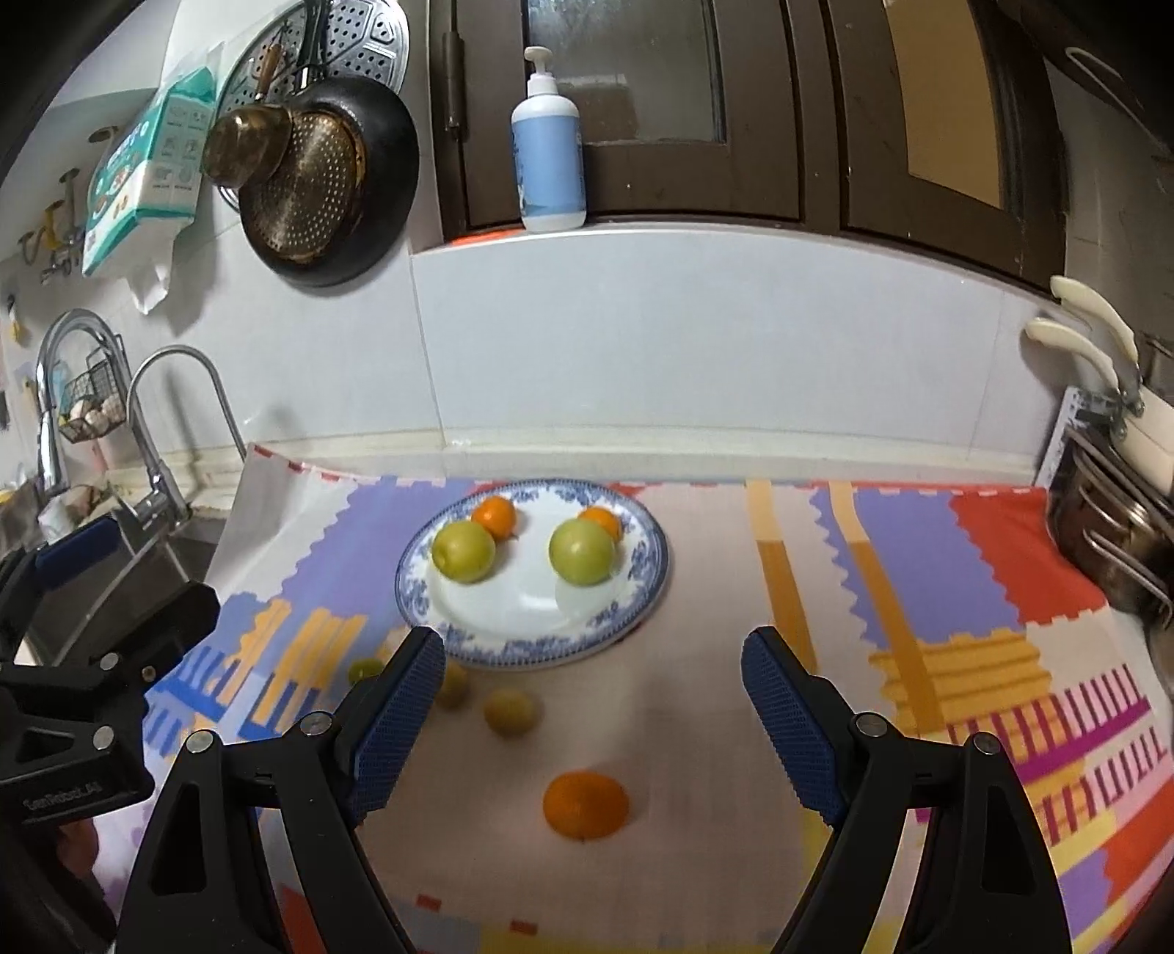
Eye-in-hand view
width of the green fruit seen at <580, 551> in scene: 2 in.
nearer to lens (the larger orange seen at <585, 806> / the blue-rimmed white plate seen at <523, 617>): The larger orange.
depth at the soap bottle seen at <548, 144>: 11 in.
